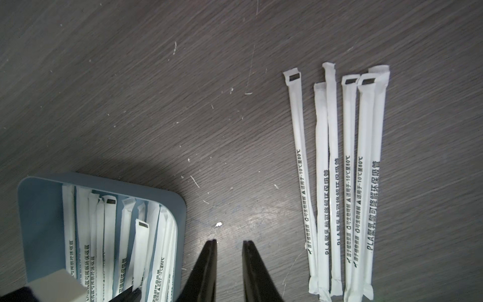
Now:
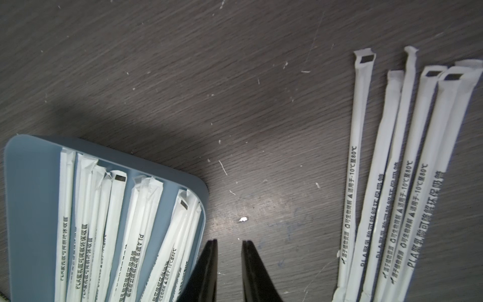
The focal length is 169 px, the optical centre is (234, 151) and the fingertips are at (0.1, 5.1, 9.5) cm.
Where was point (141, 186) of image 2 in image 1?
[130, 206]
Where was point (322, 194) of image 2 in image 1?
[281, 194]
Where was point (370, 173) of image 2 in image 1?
[317, 170]
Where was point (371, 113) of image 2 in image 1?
[308, 120]
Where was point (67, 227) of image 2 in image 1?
[72, 249]
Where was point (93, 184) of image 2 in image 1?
[90, 209]
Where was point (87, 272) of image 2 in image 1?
[93, 288]
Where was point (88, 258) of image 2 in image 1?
[93, 275]
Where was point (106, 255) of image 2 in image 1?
[107, 270]
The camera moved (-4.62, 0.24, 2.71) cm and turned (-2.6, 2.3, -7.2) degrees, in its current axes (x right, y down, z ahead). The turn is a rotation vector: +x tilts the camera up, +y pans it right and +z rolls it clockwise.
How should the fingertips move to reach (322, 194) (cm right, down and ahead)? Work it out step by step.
In image 1: (281, 194)
Lens distortion: small
With the camera's turn undone = (281, 194) rotated by (2.6, -2.3, 7.2) degrees = (268, 191)
Shift in x = 268 - 322 = -54 px
Pixels from centre = 268 - 234 = 34 px
Depth = (focal length × move right - pixels from centre × move ahead) / shift = (169 × (-4.62) - 34 × 2.71) / (-54) = (-780.78 - 92.14) / (-54) = -872.92 / (-54) = 16.2 cm
Right of the camera ≈ 8.4 cm
Down from the camera ≈ 3.9 cm
From the fingertips = (right, down, depth) - fingertips = (8.4, 3.9, 16.2) - (0.1, 5.1, 9.5) = (8.3, -1.2, 6.7) cm
Between the fingers? no
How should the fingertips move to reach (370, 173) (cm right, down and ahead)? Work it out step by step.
In image 1: (317, 170)
Lens distortion: small
With the camera's turn undone = (317, 170) rotated by (2.6, -2.3, 7.2) degrees = (306, 172)
Shift in x = 306 - 370 = -64 px
Pixels from centre = 306 - 234 = 72 px
Depth = (focal length × move right - pixels from centre × move ahead) / shift = (169 × (-4.62) - 72 × 2.71) / (-64) = (-780.78 - 195.12) / (-64) = -975.9 / (-64) = 15.2 cm
Right of the camera ≈ 12.2 cm
Down from the camera ≈ 1.8 cm
From the fingertips = (right, down, depth) - fingertips = (12.2, 1.8, 15.2) - (0.1, 5.1, 9.5) = (12.1, -3.3, 5.7) cm
Between the fingers? no
